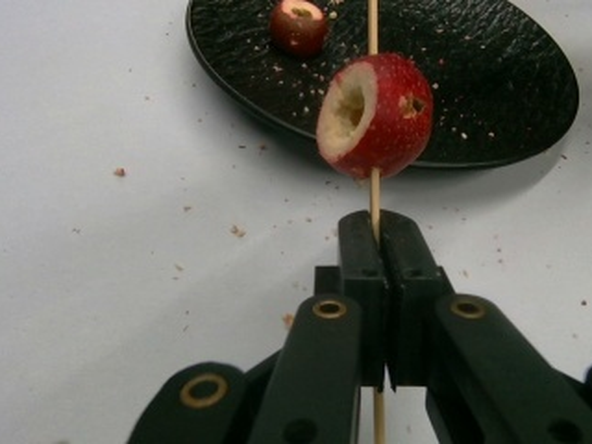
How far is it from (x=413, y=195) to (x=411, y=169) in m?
0.02

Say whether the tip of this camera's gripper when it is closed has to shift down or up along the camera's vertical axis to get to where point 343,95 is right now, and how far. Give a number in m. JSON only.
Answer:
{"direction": "up", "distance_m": 0.036}

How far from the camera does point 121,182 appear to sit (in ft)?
0.54

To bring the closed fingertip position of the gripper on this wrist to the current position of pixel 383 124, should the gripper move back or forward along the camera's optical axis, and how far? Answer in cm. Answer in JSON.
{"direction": "back", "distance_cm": 3.4}

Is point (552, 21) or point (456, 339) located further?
point (552, 21)

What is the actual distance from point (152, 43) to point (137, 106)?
5.3 centimetres

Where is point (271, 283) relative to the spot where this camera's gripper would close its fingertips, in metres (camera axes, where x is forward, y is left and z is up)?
(0.029, 0.028, -0.014)

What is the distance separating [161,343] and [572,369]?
0.444 ft

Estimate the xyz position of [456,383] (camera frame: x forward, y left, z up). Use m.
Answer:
(0.063, -0.026, -0.026)

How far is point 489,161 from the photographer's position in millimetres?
157

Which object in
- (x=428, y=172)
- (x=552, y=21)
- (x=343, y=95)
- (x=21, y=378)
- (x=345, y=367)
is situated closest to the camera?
(x=345, y=367)

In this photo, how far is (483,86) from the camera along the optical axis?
21.1 cm

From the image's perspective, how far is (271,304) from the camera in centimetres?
13.7

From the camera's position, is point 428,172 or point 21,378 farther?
point 428,172

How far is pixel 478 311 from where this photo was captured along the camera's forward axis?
6.7cm

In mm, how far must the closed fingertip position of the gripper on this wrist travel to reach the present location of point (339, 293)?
34

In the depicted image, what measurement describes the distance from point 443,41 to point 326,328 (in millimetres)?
231

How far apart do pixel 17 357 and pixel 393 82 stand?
0.13 meters

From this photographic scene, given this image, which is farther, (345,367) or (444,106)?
(444,106)

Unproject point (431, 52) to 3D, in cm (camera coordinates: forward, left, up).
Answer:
(22.9, -8.0, 10.0)

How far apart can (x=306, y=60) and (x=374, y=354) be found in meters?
0.17

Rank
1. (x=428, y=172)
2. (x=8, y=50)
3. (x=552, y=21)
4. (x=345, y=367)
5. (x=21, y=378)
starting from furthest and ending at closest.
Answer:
(x=552, y=21)
(x=8, y=50)
(x=428, y=172)
(x=21, y=378)
(x=345, y=367)

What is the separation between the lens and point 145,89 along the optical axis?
19.8 cm

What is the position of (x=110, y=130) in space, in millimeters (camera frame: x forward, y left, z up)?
(179, 79, 39)

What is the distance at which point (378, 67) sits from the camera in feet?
0.26

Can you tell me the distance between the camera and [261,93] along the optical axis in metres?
0.17

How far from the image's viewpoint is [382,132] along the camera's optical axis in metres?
0.08
